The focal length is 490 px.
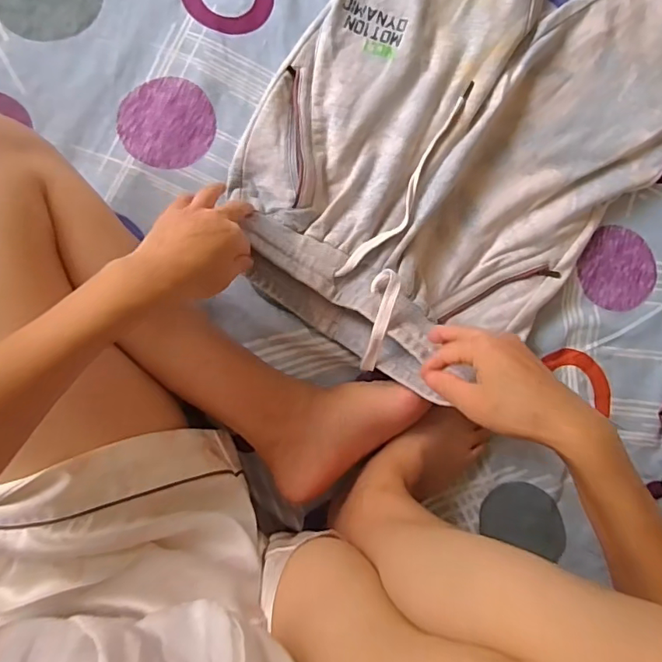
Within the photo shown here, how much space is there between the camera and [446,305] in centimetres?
50.2

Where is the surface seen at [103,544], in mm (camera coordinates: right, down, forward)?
(-159, 144, 391)

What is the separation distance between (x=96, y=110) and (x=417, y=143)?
323 mm

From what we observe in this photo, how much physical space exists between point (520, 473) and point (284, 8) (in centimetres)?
54.3

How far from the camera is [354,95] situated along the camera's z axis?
0.466m

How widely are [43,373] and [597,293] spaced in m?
0.512

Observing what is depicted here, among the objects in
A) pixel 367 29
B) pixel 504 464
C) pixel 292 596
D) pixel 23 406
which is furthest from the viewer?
pixel 504 464

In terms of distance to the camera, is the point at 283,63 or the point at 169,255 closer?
the point at 169,255

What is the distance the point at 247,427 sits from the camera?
0.464 metres

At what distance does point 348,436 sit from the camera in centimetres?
46.5

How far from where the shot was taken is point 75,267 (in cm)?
37.4

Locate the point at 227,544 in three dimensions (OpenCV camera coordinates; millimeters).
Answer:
(-72, 145, 393)

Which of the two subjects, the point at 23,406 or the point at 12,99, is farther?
the point at 12,99

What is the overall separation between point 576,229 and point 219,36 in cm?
42.4

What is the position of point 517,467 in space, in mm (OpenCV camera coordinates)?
(195, 132, 537)

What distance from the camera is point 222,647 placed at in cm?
25.1

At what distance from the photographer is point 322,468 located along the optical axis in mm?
462

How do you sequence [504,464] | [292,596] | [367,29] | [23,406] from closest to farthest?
[23,406] < [292,596] < [367,29] < [504,464]

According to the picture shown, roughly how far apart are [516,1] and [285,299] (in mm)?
393

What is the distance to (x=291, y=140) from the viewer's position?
18.28 inches

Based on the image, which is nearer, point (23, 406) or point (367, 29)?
point (23, 406)

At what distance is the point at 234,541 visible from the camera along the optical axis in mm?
397

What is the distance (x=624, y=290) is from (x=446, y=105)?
0.280 meters
